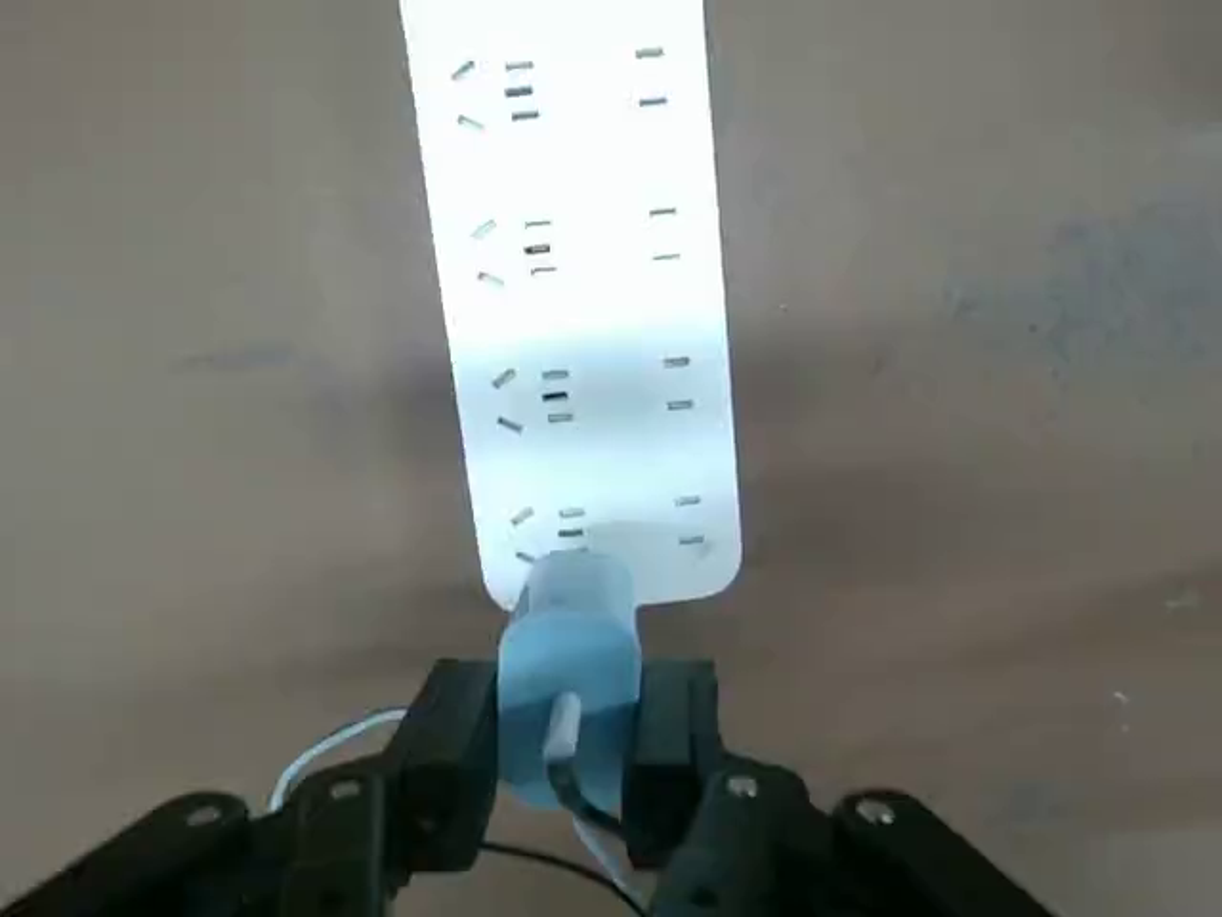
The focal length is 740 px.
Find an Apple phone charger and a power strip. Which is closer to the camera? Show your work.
Apple phone charger: at (566, 661), depth ~ 13.2 cm
Power strip: at (571, 287), depth ~ 20.8 cm
Compare the depths: 13.2 < 20.8
Closer to the camera: Apple phone charger
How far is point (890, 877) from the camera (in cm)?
8.8
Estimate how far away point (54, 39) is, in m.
0.210
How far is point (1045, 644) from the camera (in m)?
0.263
